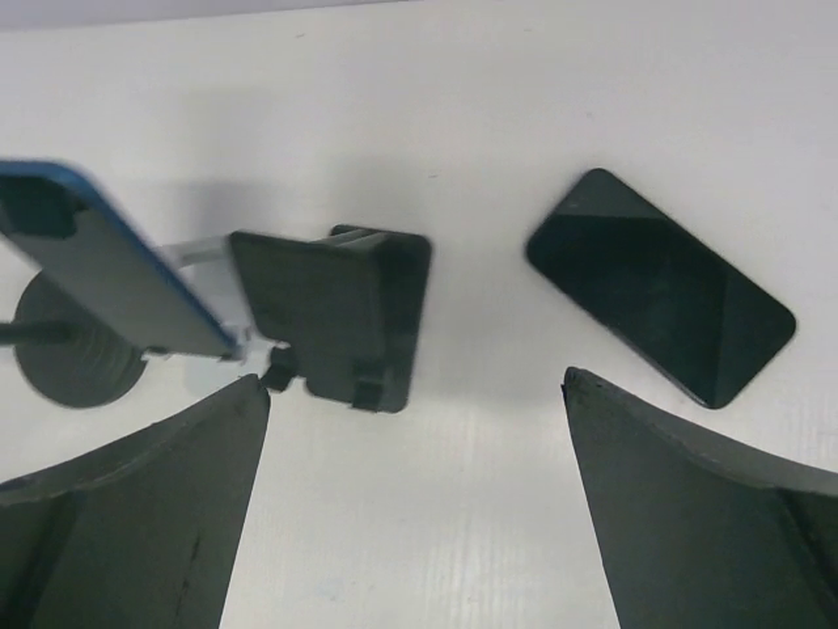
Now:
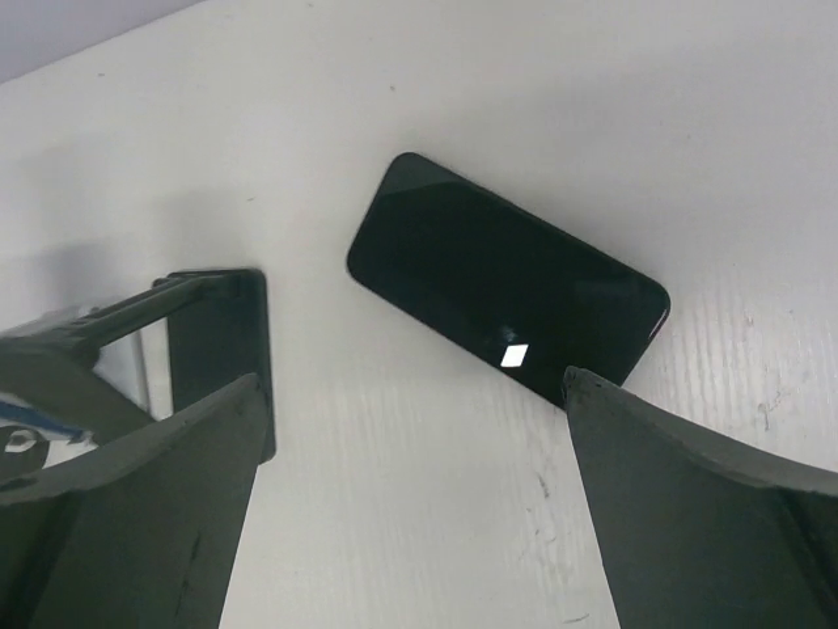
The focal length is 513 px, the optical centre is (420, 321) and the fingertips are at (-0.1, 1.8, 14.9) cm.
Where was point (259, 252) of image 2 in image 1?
[434, 223]
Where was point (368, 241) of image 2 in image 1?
[551, 233]
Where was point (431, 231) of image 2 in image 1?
[610, 236]
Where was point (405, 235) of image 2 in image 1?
[585, 235]
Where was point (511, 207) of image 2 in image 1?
[680, 229]
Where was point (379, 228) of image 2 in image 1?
[562, 225]
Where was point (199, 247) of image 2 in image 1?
[370, 207]
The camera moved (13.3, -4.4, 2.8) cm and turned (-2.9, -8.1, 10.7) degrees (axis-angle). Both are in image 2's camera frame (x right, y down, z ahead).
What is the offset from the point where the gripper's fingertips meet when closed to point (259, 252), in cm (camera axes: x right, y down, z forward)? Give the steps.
In image 1: (434, 223)
Lens distortion: small
With the camera's turn undone = (434, 223) rotated by (2.9, 8.1, -10.7) degrees = (486, 187)
Parallax in x = 486 − 259 = 227 px
Pixels from centre = 486 − 420 = 66 px
Depth = (focal length × move right − pixels from centre × move ahead) ÷ parallax = (513 × 13.3 − 66 × 2.8) ÷ 227 = (6822.9 − 184.8) ÷ 227 = 6638.1 ÷ 227 = 29.2 cm
Right of the camera = (x − centre x) × depth ÷ focal length = (259 − 420) × 29.2 ÷ 513 = -9.2 cm
Down from the camera = (y − centre y) × depth ÷ focal length = (252 − 321) × 29.2 ÷ 513 = -3.9 cm
From the fingertips = (right, down, depth) − fingertips = (-9.2, -3.9, 29.2) − (-0.1, 1.8, 14.9) = (-9.1, -5.7, 14.3) cm
Between the fingers? no
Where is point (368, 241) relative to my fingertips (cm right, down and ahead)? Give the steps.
In image 1: (551, 233)
Lens distortion: small
With the camera's turn undone = (551, 233) rotated by (2.9, 8.1, -10.7) degrees = (611, 170)
Parallax in x = 611 − 368 = 243 px
Pixels from centre = 611 − 420 = 191 px
Depth = (focal length × move right − pixels from centre × move ahead) ÷ parallax = (513 × 13.3 − 191 × 2.8) ÷ 243 = (6822.9 − 534.8) ÷ 243 = 6288.1 ÷ 243 = 25.9 cm
Right of the camera = (x − centre x) × depth ÷ focal length = (368 − 420) × 25.9 ÷ 513 = -2.6 cm
Down from the camera = (y − centre y) × depth ÷ focal length = (241 − 321) × 25.9 ÷ 513 = -4.0 cm
From the fingertips = (right, down, depth) − fingertips = (-2.6, -4.0, 25.9) − (-0.1, 1.8, 14.9) = (-2.5, -5.8, 11.0) cm
Between the fingers? no
